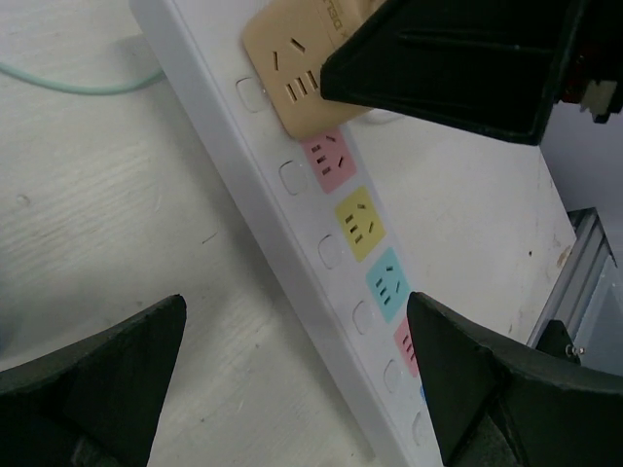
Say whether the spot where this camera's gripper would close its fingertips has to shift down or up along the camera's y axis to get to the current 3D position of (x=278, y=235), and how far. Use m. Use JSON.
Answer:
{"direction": "up", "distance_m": 0.025}

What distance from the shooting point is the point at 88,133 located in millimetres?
177

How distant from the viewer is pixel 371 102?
0.137m

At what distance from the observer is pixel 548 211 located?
1.461 ft

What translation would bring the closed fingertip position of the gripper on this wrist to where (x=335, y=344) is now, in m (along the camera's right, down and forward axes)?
(0.017, 0.032, 0.049)

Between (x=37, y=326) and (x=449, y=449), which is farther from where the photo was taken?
(x=37, y=326)

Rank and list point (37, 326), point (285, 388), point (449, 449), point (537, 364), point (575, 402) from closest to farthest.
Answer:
point (575, 402)
point (537, 364)
point (449, 449)
point (37, 326)
point (285, 388)

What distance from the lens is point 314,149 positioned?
7.56 inches

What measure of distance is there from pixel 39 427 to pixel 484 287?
1.147 ft

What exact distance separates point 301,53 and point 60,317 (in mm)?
152

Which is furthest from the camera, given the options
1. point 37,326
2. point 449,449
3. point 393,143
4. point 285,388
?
point 393,143

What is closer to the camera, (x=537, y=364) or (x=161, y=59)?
(x=537, y=364)

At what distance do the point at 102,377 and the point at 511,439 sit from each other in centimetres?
9.0

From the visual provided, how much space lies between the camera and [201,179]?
0.207m

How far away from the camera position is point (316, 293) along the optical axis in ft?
0.609

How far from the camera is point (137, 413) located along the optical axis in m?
0.106

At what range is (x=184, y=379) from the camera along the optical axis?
191 mm

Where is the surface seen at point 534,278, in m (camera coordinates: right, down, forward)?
(0.236, 0.046, 0.408)

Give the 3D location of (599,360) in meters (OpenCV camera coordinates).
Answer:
(0.350, 0.154, 0.466)

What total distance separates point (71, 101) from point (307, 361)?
0.186 m

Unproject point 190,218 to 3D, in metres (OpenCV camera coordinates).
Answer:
(-0.068, -0.010, 0.201)

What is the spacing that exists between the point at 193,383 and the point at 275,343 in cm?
5.1

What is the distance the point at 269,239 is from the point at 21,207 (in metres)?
0.106

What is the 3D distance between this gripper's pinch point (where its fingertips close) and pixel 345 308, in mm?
54

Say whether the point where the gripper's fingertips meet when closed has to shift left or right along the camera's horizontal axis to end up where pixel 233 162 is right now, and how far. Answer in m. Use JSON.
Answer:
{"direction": "left", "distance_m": 0.029}

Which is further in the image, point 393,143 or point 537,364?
point 393,143

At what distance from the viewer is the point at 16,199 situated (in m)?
0.159
